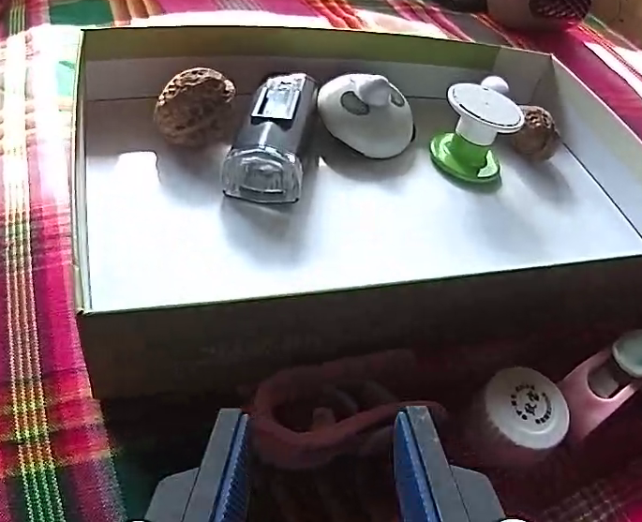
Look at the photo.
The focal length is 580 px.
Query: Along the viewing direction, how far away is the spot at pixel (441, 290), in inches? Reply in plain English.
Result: The spot at pixel (441, 290) has a depth from the camera of 5.9 in.
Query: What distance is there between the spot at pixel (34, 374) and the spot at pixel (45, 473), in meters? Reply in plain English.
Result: The 3D distance between the spot at pixel (34, 374) and the spot at pixel (45, 473) comes to 0.030 m.
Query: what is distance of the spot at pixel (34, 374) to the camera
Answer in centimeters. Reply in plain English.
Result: Along the camera's viewing axis, the spot at pixel (34, 374) is 14.3 cm out.
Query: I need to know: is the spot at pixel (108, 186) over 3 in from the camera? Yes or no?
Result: Yes
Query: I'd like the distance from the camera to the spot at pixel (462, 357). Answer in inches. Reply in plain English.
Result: The distance between the lens and the spot at pixel (462, 357) is 6.9 in.
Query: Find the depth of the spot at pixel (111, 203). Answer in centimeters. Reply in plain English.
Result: The camera is separated from the spot at pixel (111, 203) by 18.9 cm.
